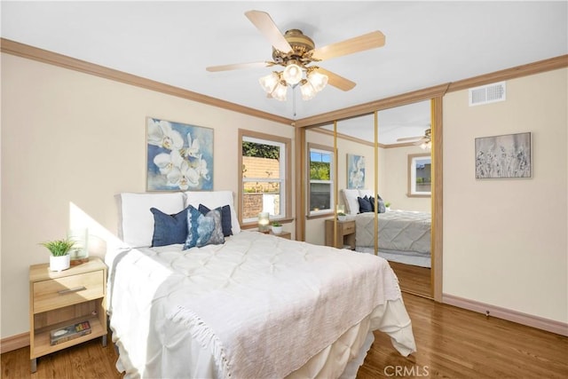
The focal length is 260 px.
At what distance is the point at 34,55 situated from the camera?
2141 millimetres

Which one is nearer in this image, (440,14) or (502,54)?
(440,14)

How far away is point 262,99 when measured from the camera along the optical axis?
3.46 m

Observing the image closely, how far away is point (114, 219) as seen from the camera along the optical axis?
2.55 metres

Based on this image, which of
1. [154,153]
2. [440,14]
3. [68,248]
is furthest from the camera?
[154,153]

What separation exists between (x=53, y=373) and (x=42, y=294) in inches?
21.6

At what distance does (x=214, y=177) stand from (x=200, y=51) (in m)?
1.54

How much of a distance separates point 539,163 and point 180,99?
12.3 feet

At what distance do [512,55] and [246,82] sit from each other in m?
2.49

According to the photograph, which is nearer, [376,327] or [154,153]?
[376,327]

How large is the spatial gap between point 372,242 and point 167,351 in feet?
9.85

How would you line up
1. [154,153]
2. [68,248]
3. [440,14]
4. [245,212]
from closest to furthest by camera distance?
[440,14], [68,248], [154,153], [245,212]

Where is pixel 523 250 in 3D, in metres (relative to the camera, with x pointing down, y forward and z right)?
(0.59, 2.53, 2.31)

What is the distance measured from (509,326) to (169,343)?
301cm

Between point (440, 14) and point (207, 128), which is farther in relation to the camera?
point (207, 128)

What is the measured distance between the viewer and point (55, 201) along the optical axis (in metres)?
2.25

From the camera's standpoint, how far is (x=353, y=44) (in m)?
1.64

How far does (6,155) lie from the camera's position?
2.04 metres

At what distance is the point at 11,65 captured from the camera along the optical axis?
6.81ft

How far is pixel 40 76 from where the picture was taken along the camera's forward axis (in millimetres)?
2199

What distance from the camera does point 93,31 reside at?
194 cm

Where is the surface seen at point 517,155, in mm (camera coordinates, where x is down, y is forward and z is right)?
(-328, 2547, 2273)

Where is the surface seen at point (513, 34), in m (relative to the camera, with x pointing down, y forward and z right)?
(-1.17, 1.98, 1.73)
